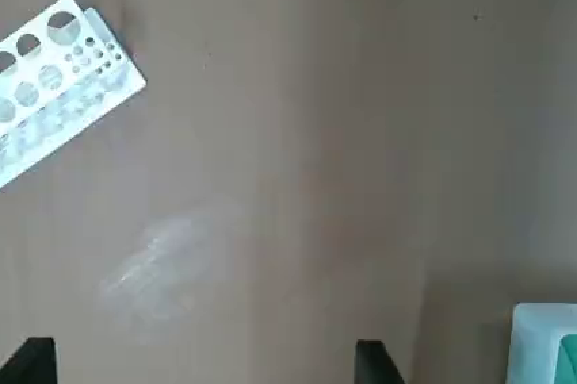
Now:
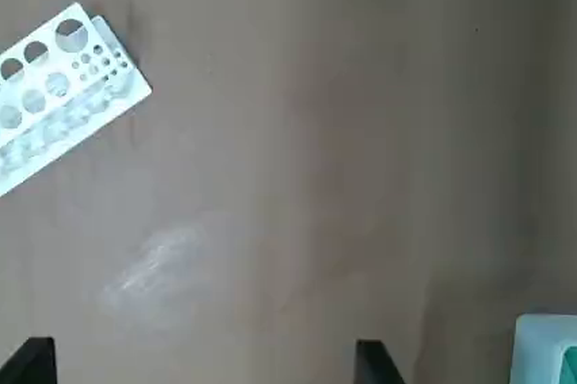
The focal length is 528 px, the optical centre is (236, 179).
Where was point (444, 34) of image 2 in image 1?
[439, 23]
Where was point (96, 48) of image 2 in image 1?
[89, 40]
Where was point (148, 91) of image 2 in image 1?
[142, 83]
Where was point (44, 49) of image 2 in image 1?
[36, 42]
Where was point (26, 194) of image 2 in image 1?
[21, 188]
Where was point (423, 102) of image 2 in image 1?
[418, 92]
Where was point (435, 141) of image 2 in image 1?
[431, 131]
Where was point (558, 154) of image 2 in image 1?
[554, 143]
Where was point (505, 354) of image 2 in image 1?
[503, 344]
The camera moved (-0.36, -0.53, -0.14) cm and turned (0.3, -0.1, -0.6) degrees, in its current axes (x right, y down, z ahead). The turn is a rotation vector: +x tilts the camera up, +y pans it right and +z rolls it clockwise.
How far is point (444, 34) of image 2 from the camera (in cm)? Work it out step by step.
Match in image 1: (439, 23)
Lens distortion: small
Corrected for the turn = (439, 23) rotated by (-0.3, 0.1, 0.6) degrees = (441, 28)
Shift in y = 28 - 34 = -6 px, too small to triangulate
Estimated depth ≈ 57.3 cm
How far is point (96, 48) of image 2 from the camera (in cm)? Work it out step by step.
Match in image 1: (89, 40)
Lens distortion: small
Corrected for the turn = (89, 40) rotated by (-0.3, 0.1, 0.6) degrees = (92, 41)
Shift in y = 41 - 48 = -7 px, too small to triangulate
Estimated depth ≈ 48.7 cm
